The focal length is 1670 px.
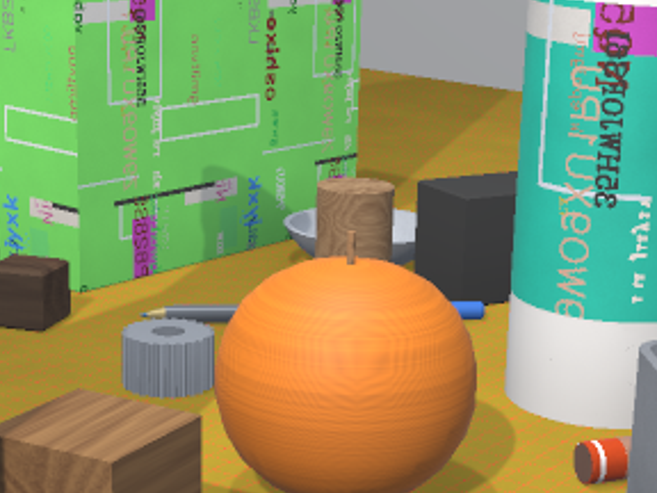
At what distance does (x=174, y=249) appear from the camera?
78.1cm

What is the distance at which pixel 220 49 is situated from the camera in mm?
780

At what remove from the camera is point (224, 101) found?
0.79 meters

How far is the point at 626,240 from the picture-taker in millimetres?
574

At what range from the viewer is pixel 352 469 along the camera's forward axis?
488mm

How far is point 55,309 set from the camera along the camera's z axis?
0.69 metres

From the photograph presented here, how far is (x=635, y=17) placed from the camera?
55.6 cm

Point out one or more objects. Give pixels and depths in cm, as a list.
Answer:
- gear (167, 357): 61.0 cm
- cube (28, 293): 68.1 cm
